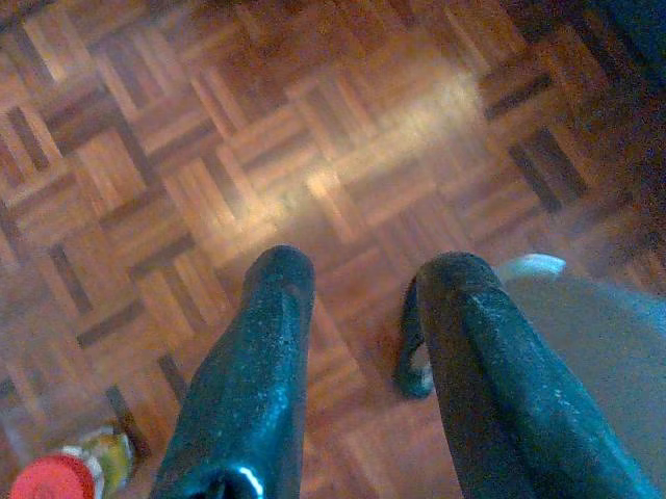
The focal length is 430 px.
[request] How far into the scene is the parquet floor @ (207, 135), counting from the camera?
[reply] 67.4 cm
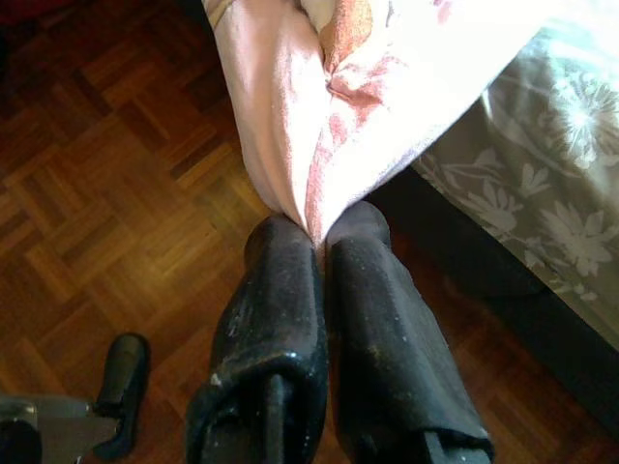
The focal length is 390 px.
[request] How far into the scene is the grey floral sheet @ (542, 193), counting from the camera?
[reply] 39.5 cm
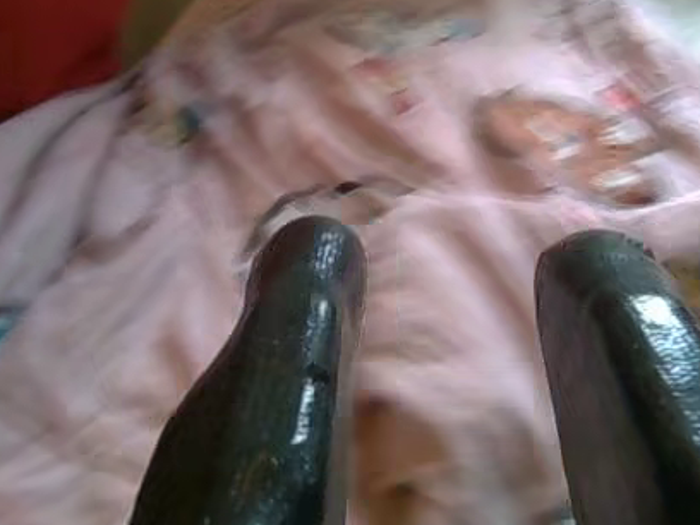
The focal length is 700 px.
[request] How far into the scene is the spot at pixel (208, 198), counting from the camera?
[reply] 55.1 cm
